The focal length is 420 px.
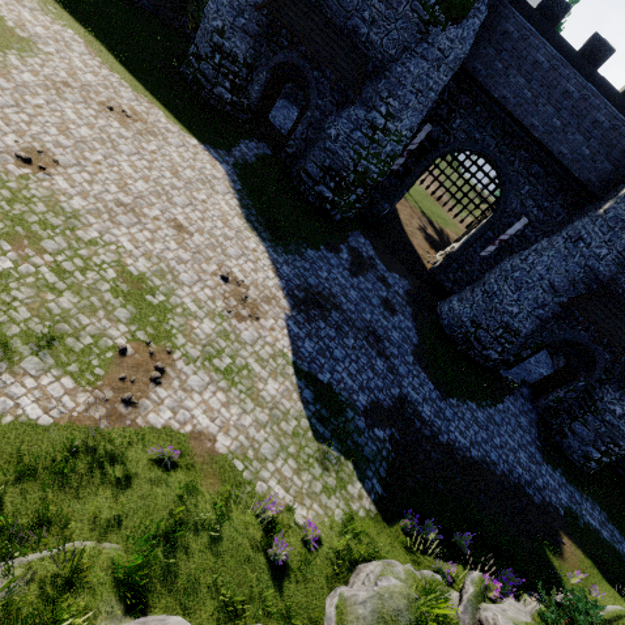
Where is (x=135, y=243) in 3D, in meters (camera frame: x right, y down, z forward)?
(-5.69, -2.14, 13.37)

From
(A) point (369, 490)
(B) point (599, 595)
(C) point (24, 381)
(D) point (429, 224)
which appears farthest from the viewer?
(D) point (429, 224)

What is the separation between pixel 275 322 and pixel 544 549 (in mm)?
14149

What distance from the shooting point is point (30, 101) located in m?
14.7

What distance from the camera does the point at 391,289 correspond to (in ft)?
73.7

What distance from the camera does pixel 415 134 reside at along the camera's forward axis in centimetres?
2399

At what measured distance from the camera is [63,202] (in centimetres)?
1273

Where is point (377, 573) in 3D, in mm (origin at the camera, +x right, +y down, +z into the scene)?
(1473, 5969, 9080)

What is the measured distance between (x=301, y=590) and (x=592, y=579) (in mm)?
14926

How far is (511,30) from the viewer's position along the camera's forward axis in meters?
20.4

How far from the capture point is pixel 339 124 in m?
21.5

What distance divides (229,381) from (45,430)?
16.2 ft

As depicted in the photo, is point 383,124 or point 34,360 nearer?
point 34,360

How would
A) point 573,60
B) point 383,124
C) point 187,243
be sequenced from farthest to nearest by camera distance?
point 573,60 > point 383,124 > point 187,243

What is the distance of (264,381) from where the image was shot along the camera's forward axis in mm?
12919

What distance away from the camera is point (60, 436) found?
8.56m

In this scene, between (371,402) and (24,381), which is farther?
(371,402)

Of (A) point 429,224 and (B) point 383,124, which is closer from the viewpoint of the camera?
(B) point 383,124

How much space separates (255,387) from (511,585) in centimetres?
1034

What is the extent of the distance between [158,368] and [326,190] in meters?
15.0

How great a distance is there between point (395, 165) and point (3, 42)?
58.9ft

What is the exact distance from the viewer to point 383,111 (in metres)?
20.6

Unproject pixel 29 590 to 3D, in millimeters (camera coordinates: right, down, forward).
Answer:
(-4569, 4481, 6089)
